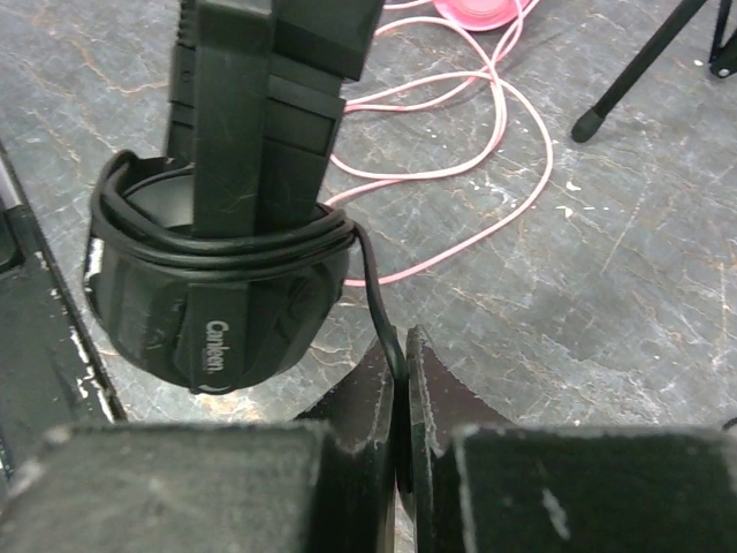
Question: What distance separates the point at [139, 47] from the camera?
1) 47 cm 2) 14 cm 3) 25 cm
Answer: 1) 47 cm

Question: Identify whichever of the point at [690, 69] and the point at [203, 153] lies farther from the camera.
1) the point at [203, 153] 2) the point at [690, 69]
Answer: 2) the point at [690, 69]

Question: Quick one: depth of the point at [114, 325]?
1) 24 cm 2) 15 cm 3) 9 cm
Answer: 2) 15 cm

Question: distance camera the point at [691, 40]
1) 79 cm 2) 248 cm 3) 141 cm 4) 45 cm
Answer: 4) 45 cm

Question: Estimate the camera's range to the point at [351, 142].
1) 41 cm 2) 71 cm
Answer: 1) 41 cm

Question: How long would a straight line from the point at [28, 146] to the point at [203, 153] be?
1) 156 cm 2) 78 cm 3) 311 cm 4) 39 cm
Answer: 4) 39 cm

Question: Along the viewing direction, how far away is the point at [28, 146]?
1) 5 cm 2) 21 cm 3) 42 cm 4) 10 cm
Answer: 3) 42 cm

